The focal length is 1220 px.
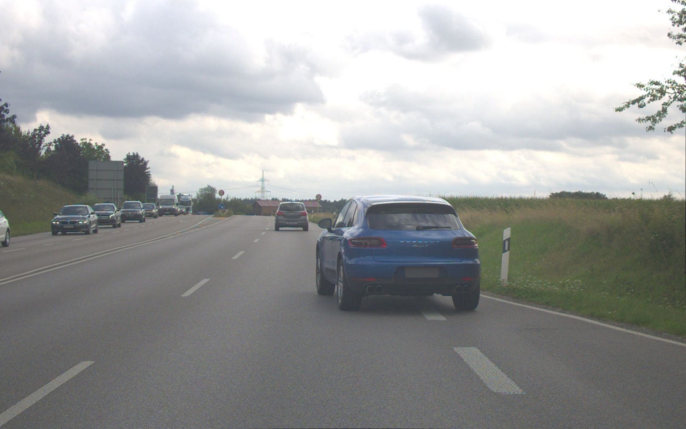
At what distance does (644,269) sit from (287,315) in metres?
9.71

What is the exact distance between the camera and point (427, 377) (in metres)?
10.4

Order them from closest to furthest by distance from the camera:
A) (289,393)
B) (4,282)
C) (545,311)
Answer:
(289,393)
(545,311)
(4,282)

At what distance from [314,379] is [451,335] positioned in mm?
3752

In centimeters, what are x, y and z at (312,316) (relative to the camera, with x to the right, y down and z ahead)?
(-37, 137, 1595)

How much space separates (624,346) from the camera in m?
13.1

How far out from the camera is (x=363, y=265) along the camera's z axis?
15.8 metres

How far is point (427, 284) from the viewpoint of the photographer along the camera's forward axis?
15.5 m

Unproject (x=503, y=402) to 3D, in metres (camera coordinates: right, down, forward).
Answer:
(1.23, 1.44, 9.24)

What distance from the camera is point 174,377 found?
412 inches

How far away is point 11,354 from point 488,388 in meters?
4.90

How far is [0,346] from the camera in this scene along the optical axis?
12813 mm

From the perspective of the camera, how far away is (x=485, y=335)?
1387 cm

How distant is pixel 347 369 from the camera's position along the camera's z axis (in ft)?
36.3

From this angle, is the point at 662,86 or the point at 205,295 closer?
the point at 205,295

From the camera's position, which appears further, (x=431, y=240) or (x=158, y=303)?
(x=158, y=303)

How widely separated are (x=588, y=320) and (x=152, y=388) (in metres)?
7.40

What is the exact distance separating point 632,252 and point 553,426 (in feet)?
55.6

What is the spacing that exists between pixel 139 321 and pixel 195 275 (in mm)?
8533

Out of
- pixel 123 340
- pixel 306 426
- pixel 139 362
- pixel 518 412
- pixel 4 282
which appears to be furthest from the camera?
pixel 4 282

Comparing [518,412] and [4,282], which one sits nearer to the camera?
[518,412]

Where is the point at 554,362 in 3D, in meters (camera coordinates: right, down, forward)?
(2.02, 1.43, 11.57)

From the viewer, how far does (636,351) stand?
41.1 ft
